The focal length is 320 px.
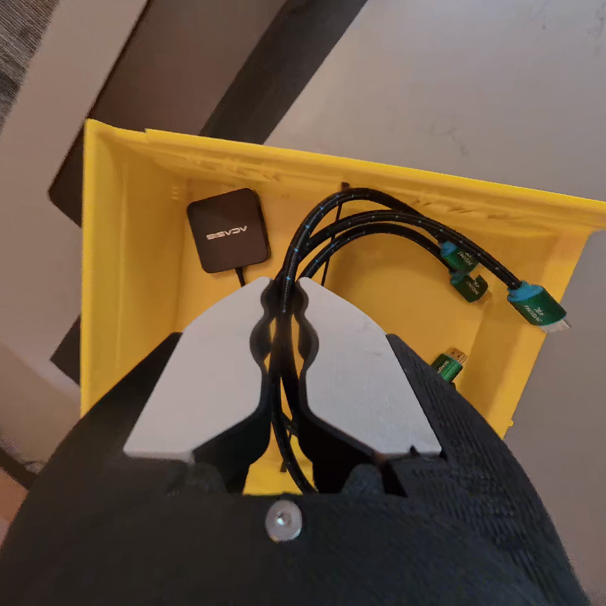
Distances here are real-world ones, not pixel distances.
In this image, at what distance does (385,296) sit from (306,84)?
176 millimetres

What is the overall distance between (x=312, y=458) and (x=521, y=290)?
15.5 cm

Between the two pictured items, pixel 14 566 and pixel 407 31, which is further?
pixel 407 31

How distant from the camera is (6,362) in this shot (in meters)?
0.332

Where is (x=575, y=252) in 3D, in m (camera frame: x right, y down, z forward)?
(0.166, -0.030, 0.205)

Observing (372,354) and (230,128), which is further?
(230,128)

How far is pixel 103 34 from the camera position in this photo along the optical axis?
249mm

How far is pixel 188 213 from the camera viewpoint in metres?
0.260

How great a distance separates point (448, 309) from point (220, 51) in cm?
27.2

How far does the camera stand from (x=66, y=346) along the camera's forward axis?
31.9 cm

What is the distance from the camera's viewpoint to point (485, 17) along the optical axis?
224mm

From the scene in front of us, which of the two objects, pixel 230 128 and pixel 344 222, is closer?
pixel 344 222

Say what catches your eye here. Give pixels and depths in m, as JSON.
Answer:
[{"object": "pale grey table", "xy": [480, 49], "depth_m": 0.228}, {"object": "open yellow plastic bin", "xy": [136, 294], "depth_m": 0.231}, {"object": "small square black switch box", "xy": [228, 230], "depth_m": 0.259}]

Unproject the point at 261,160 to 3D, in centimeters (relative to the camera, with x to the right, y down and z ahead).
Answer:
(-2.3, -7.6, 16.9)

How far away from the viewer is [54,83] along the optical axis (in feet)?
0.857

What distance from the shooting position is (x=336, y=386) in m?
0.079

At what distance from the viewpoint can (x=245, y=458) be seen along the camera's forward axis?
7.4 cm

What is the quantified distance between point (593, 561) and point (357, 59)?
18.75 inches
